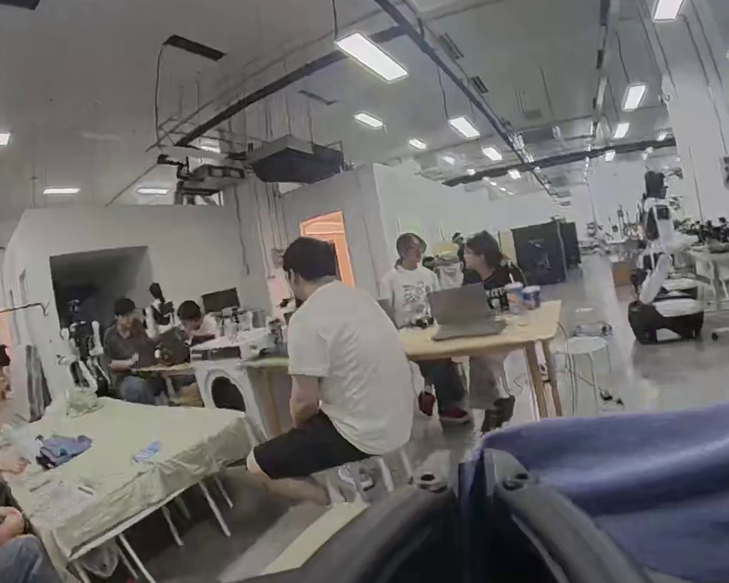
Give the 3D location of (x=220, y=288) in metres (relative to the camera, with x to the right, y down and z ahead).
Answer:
(-2.822, -0.052, 7.332)

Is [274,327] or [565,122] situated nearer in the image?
[274,327]

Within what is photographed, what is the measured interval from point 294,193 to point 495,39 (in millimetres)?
5052

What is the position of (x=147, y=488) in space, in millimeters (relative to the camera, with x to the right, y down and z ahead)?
(-884, 733, 1260)

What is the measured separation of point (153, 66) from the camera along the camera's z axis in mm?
5316

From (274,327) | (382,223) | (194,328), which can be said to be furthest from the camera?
(382,223)

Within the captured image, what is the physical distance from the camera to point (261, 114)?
7.385 metres

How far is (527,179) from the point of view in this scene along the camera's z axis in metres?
7.898

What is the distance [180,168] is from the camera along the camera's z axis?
21.382 feet

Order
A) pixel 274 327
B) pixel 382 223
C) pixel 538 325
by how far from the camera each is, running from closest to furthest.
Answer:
pixel 538 325, pixel 274 327, pixel 382 223

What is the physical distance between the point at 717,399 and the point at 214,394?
3.217 meters

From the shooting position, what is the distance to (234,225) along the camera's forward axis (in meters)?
7.845

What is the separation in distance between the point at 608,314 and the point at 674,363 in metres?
1.936

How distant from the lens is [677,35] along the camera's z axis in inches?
133.43

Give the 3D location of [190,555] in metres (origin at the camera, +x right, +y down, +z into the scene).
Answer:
(-0.937, 1.249, 1.531)

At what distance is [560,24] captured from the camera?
5163 millimetres

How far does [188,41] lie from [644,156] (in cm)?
873.1

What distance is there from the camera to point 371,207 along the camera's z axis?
23.069 feet

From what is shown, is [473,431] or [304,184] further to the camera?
[304,184]

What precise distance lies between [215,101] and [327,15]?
303.8 centimetres

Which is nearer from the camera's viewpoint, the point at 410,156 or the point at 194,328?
the point at 194,328

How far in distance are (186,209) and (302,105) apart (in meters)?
3.177

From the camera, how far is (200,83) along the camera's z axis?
629.4 cm
